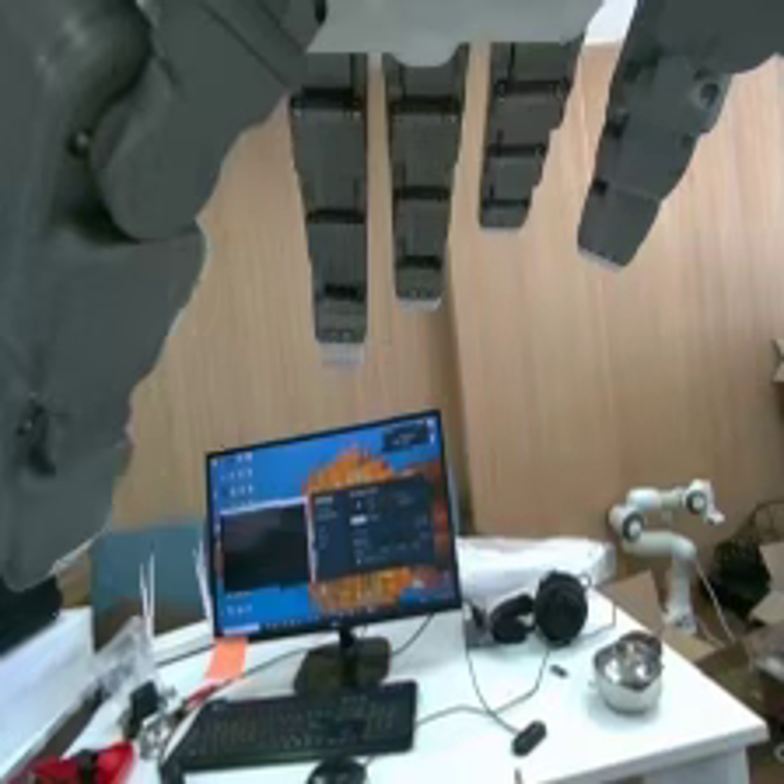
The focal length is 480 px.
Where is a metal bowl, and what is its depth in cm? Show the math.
Pixel: (631, 670)
Opposite edges: (596, 672), (659, 672)
Apparent span = 659 - 596 = 63 px
Physical span: about 9.9 cm
Depth = focal length * physical span / apparent span = 480 * 9.9 / 63 = 75.4 cm
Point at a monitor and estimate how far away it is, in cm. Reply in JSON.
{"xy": [334, 526], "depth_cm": 105.0}
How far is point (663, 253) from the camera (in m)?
2.749
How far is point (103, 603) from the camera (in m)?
2.343
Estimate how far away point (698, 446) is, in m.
2.732
